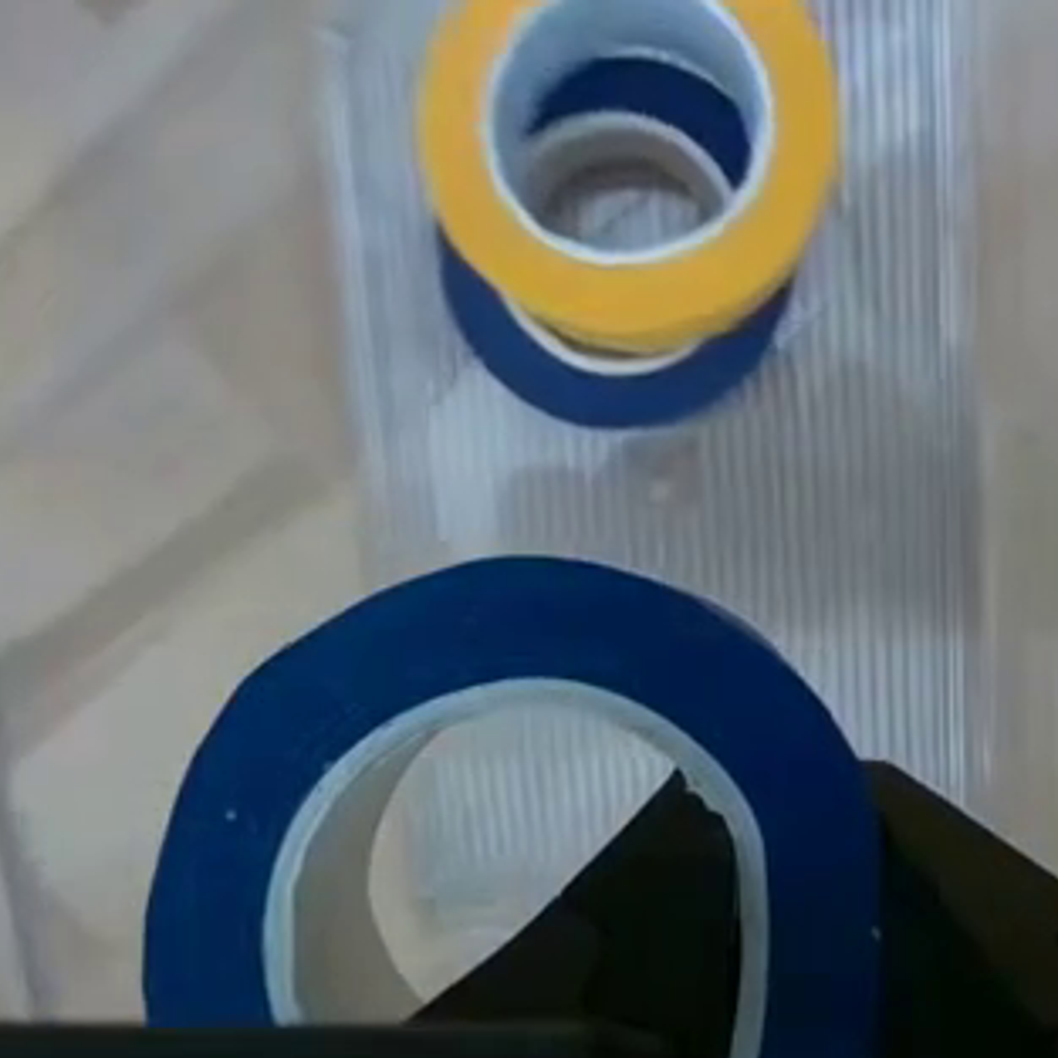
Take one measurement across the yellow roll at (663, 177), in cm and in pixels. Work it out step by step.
Physical size ≈ 6.0 cm
Endpoints: (427, 177), (833, 177)
Apparent size = 833 − 427 = 406 px
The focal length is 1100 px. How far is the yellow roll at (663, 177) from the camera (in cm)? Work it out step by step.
Depth = focal length × physical size / apparent size = 1100 × 6.0 / 406 = 16.3 cm
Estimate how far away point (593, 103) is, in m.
0.180
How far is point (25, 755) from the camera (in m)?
0.237
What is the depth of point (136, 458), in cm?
22.5
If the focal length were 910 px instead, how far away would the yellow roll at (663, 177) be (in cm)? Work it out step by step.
Depth = focal length × physical size / apparent size = 910 × 6.0 / 406 = 13.4 cm
